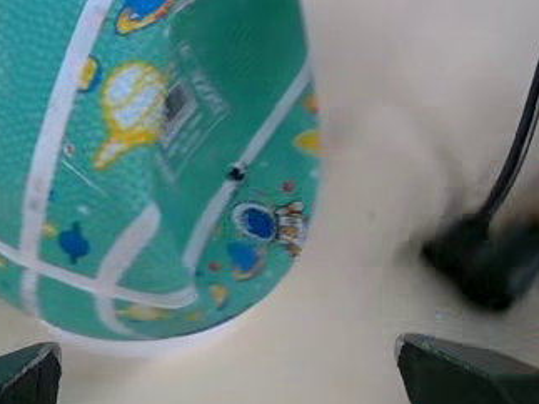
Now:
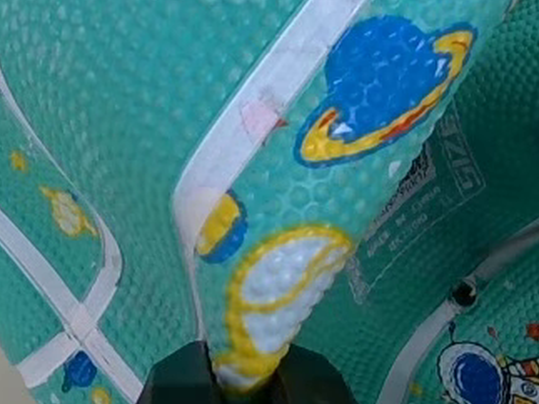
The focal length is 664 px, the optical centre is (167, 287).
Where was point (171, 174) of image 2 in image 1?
[49, 78]
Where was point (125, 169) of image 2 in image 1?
[20, 93]
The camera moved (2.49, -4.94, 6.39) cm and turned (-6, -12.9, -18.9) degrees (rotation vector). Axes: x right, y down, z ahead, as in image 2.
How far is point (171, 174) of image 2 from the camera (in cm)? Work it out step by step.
Same point in image 1: (49, 78)
Lens distortion: small
With the camera's turn undone = (49, 78) rotated by (6, 12.9, 18.9) degrees = (284, -3)
Disparity in y = -3 - 174 = -177 px
Pixels from centre = -3 - 287 = -290 px
Depth = (focal length × move down - pixels from centre × move ahead) / disparity = (664 × (-4.94) - (-290) × 6.39) / (-177) = (-3280.16 - (-1853.1)) / (-177) = -1427.06 / (-177) = 8.1 cm
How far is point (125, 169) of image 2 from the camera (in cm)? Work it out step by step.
Same point in image 1: (20, 93)
Lens distortion: small
With the camera's turn undone = (20, 93) rotated by (6, 12.9, 18.9) degrees = (250, 5)
Disparity in y = 5 - 169 = -164 px
Pixels from centre = 5 - 287 = -282 px
Depth = (focal length × move down - pixels from centre × move ahead) / disparity = (664 × (-4.94) - (-282) × 6.39) / (-164) = (-3280.16 - (-1801.98)) / (-164) = -1478.18 / (-164) = 9.0 cm
